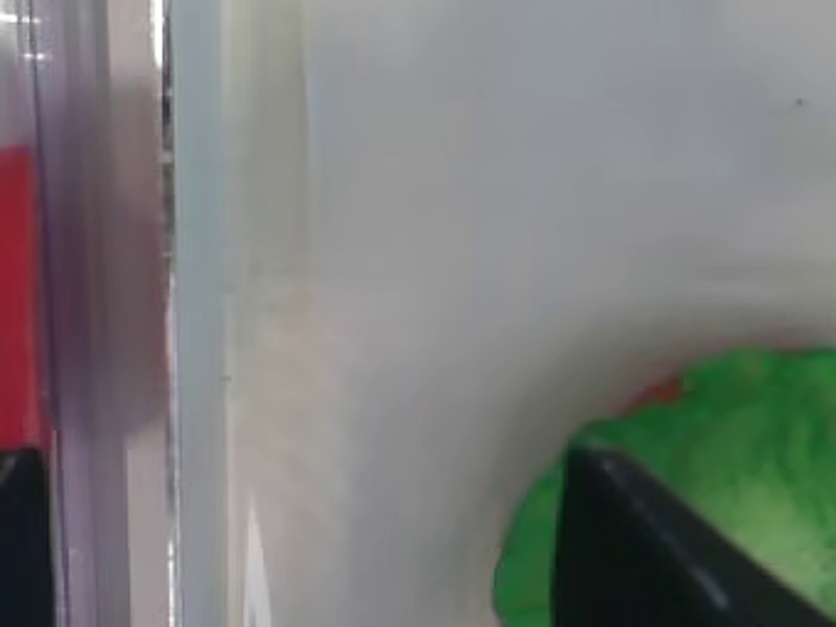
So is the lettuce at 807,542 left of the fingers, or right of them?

Right

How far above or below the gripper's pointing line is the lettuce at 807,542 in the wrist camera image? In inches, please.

Down 3.1 inches

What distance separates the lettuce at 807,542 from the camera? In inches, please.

About 9.5 inches

